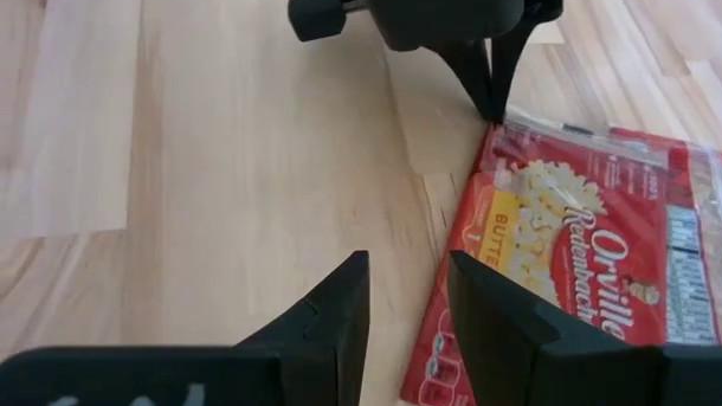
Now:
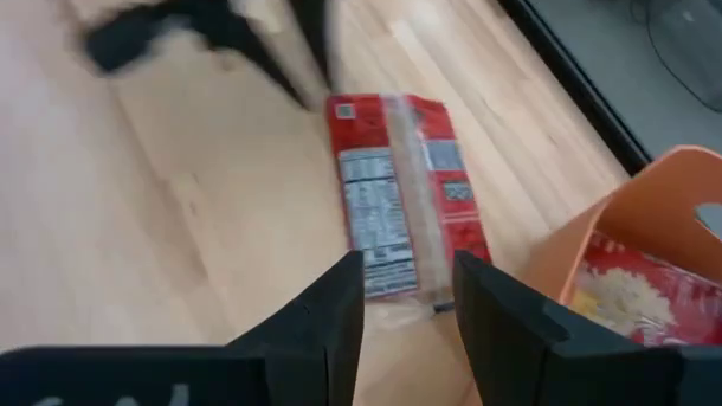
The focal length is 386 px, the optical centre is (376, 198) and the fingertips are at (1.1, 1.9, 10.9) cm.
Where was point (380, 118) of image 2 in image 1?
[685, 171]
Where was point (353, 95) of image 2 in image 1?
[649, 134]
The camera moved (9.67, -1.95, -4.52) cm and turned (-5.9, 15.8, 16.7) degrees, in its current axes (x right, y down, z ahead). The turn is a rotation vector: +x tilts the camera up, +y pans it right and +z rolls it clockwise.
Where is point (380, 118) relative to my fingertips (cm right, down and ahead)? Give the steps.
Same point in image 1: (685, 171)
Lens distortion: small
With the camera's turn undone = (685, 171) rotated by (5.9, -15.8, -16.7) degrees = (522, 76)
Shift in x = 522 - 380 = 142 px
Pixels from centre = 522 - 376 = 146 px
Depth = (focal length * move right - pixels from centre * move ahead) / shift = (386 * 9.67 - 146 * (-4.52)) / 142 = (3732.62 - (-659.92)) / 142 = 4392.54 / 142 = 30.9 cm
Right of the camera = (x - centre x) * depth / focal length = (380 - 376) * 30.9 / 386 = 0.3 cm
Down from the camera = (y - centre y) * depth / focal length = (118 - 198) * 30.9 / 386 = -6.4 cm
Offset = (right, down, depth) - fingertips = (0.3, -6.4, 30.9) - (1.1, 1.9, 10.9) = (-0.8, -8.3, 20.0) cm
Would closing now pinch that exact spot? no
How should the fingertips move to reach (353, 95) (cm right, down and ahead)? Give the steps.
Same point in image 1: (649, 134)
Lens distortion: small
With the camera's turn undone = (649, 134) rotated by (5.9, -15.8, -16.7) degrees = (488, 49)
Shift in x = 488 - 353 = 135 px
Pixels from centre = 488 - 376 = 112 px
Depth = (focal length * move right - pixels from centre * move ahead) / shift = (386 * 9.67 - 112 * (-4.52)) / 135 = (3732.62 - (-506.24)) / 135 = 4238.86 / 135 = 31.4 cm
Right of the camera = (x - centre x) * depth / focal length = (353 - 376) * 31.4 / 386 = -1.9 cm
Down from the camera = (y - centre y) * depth / focal length = (95 - 198) * 31.4 / 386 = -8.4 cm
Offset = (right, down, depth) - fingertips = (-1.9, -8.4, 31.4) - (1.1, 1.9, 10.9) = (-3.0, -10.3, 20.5) cm
Would closing now pinch that exact spot? no
